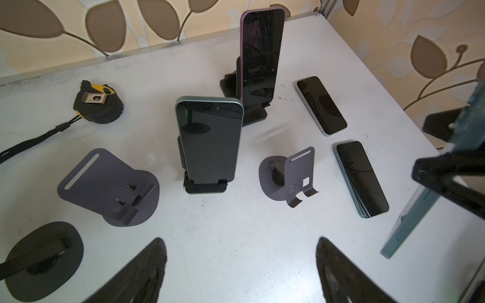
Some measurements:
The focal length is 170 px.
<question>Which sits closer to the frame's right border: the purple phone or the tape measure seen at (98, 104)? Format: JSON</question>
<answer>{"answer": "the purple phone"}</answer>
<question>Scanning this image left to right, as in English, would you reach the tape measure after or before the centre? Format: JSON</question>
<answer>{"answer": "before"}</answer>
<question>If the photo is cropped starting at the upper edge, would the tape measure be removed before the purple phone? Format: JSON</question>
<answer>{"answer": "no"}</answer>
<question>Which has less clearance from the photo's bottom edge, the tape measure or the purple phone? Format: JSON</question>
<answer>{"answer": "the tape measure"}</answer>
